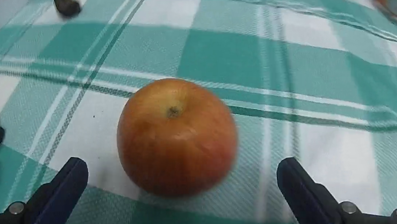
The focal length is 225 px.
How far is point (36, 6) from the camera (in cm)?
32.5
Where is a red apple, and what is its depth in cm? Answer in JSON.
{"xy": [176, 136], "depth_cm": 9.6}
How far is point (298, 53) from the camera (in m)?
0.205
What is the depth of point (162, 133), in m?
0.097
